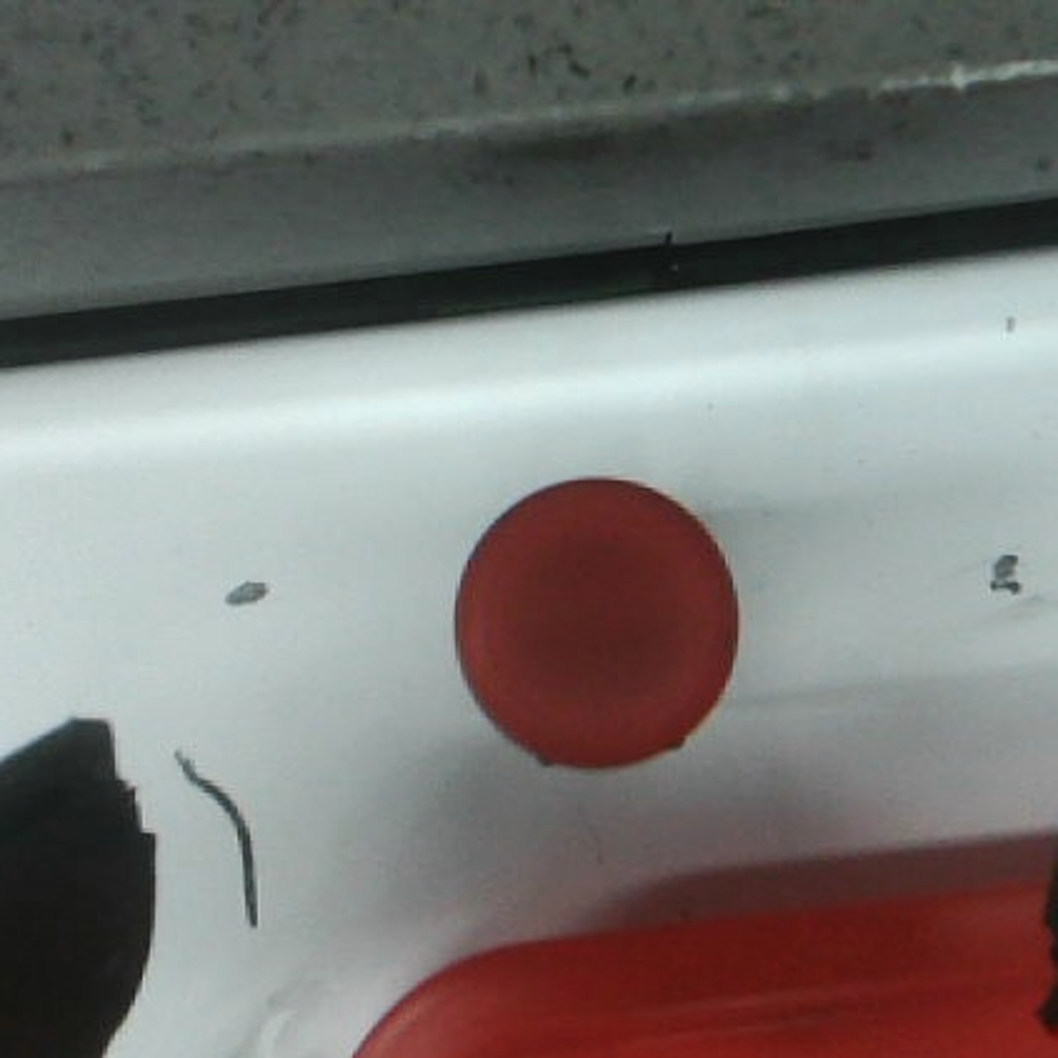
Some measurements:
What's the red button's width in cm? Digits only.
3.7

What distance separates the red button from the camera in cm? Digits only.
16.3

